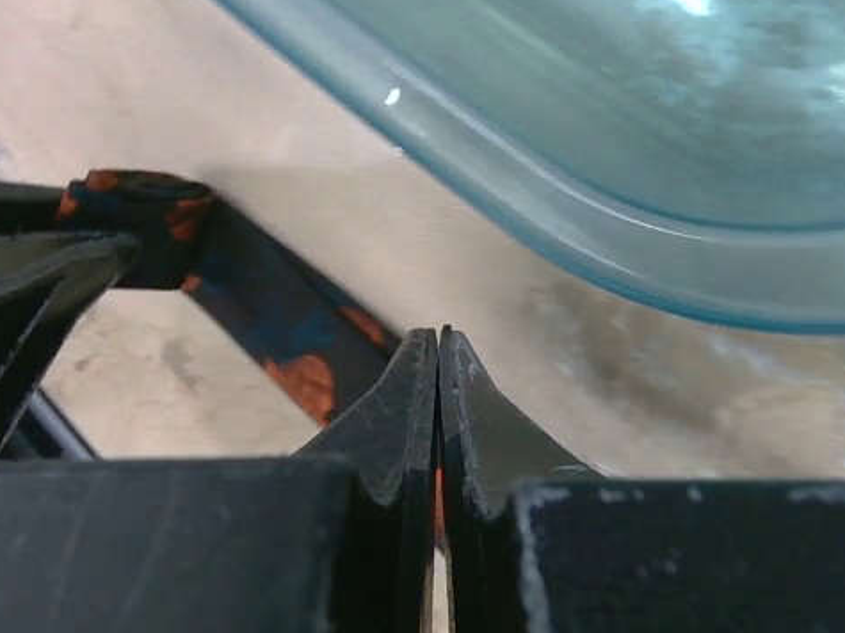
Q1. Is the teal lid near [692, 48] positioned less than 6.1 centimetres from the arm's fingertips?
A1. no

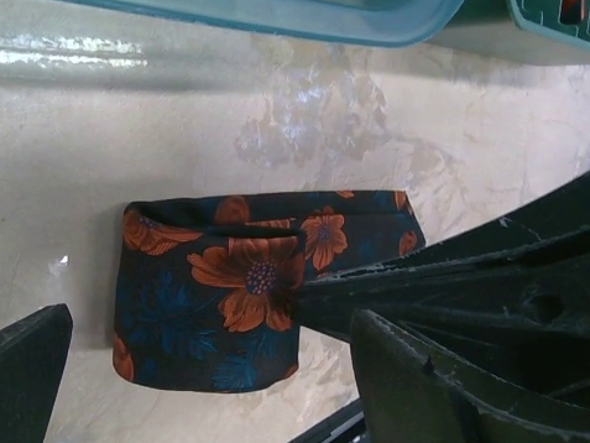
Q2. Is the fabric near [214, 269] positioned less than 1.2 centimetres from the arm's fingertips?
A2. no

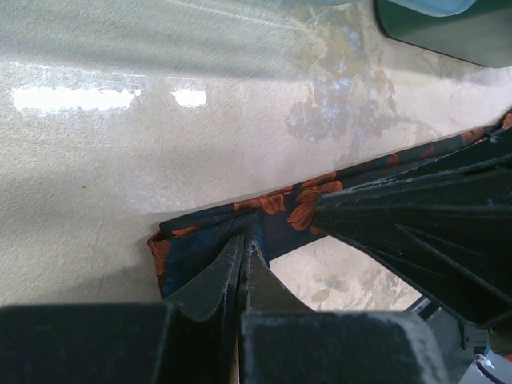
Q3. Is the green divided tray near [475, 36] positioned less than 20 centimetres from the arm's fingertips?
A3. no

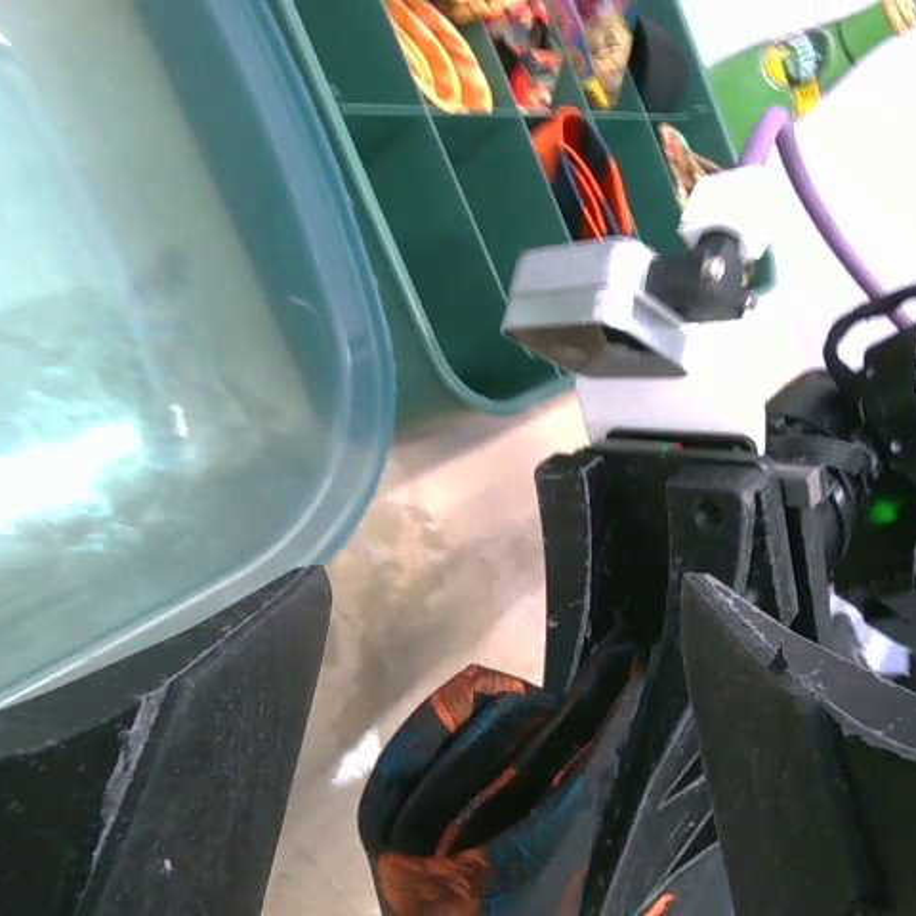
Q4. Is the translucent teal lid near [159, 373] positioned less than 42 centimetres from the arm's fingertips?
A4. yes

